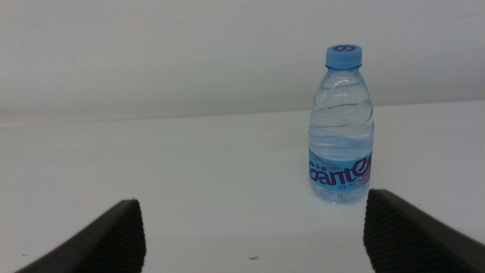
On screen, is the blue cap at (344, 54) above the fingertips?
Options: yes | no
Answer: yes
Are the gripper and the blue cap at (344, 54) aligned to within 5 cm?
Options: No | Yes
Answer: No
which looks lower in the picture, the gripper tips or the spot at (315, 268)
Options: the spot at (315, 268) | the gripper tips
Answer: the spot at (315, 268)
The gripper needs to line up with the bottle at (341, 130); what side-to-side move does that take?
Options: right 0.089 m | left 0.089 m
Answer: right 0.089 m
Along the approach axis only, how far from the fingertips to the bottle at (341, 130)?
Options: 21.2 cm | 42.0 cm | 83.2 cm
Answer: 21.2 cm
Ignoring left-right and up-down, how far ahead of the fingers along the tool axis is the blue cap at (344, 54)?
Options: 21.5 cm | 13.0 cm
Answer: 21.5 cm
